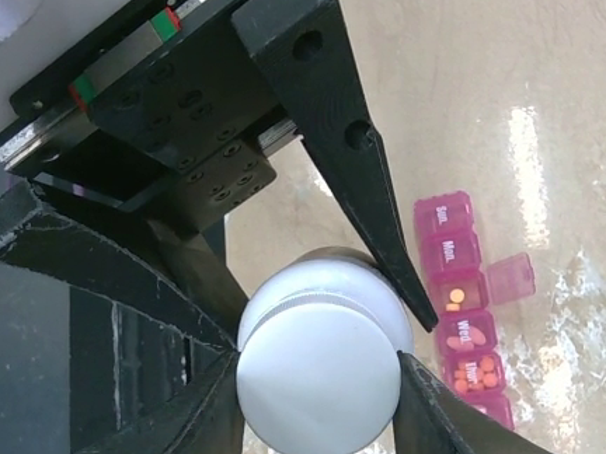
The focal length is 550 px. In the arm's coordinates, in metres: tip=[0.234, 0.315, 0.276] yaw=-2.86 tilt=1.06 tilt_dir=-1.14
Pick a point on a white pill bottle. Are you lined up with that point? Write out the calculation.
White pill bottle: pixel (324, 328)
Going straight down, the gripper lands at: (320, 364)
Offset right in the image ~ 0.006 m
Offset up in the image ~ 0.008 m
Image right, in the arm's axes = (cos(yaw), sin(yaw)) = (cos(-2.86), sin(-2.86)) = (-0.961, -0.278)
Image up, in the arm's axes = (-sin(yaw), cos(yaw)) = (0.278, -0.961)
Move = offset right * image right + offset up * image up = 0.006 * (-0.961, -0.278) + 0.008 * (0.278, -0.961) = (-0.004, -0.009) m
Target = tip + move = (0.234, 0.315) + (-0.004, -0.009) = (0.230, 0.306) m
Distance to move = sqrt((-0.004)**2 + (-0.009)**2) = 0.010 m
Lined up (within 0.02 m)? 0.010 < 0.02, so yes
